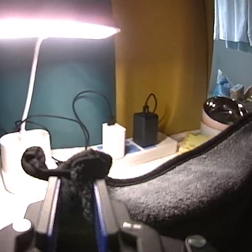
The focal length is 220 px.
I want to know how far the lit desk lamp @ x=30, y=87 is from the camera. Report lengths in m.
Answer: I'd estimate 0.325 m.
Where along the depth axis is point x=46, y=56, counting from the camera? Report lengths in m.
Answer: Approximately 0.350 m.
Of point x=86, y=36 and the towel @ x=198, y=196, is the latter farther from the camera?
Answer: No.
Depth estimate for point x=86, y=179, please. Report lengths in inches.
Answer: I'd estimate 4.8 in.
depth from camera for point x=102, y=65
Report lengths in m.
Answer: It's about 0.416 m away.
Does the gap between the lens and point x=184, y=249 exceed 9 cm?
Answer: No.
